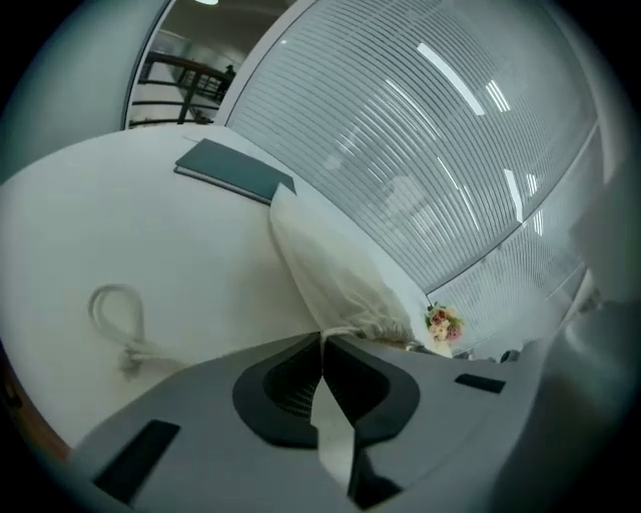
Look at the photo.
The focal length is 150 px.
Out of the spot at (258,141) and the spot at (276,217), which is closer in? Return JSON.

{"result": "spot at (276,217)"}

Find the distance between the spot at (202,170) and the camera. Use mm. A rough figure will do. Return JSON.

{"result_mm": 166}

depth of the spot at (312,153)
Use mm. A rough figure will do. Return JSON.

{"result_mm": 403}

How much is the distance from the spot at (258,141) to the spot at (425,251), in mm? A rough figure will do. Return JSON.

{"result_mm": 720}

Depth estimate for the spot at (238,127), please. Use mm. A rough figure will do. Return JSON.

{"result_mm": 367}

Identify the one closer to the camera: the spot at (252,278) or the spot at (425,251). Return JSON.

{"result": "spot at (252,278)"}

